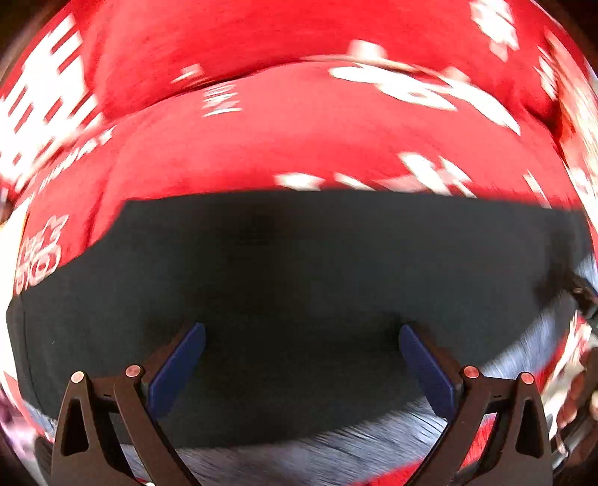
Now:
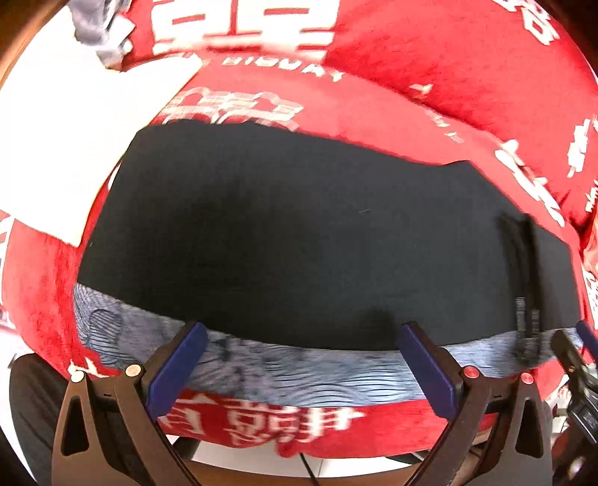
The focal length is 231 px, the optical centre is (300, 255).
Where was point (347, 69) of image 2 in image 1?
[120, 114]
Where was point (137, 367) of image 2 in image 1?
on the gripper
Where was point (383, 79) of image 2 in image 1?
[150, 98]
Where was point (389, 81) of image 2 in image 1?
[156, 95]
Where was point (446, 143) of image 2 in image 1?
[187, 143]
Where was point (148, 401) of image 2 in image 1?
on the gripper
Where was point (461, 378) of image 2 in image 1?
on the gripper
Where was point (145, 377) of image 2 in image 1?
on the gripper
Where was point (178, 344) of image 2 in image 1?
on the gripper
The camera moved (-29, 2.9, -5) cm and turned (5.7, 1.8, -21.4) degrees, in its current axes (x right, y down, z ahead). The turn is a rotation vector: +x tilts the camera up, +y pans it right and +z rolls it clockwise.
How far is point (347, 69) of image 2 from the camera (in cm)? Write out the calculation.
Same point in image 1: (120, 114)
Lens distortion: too large to triangulate
Depth ~ 31.0 cm
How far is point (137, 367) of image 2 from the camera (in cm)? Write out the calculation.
Same point in image 1: it moves with the camera, so can't triangulate
Depth ~ 6.4 cm
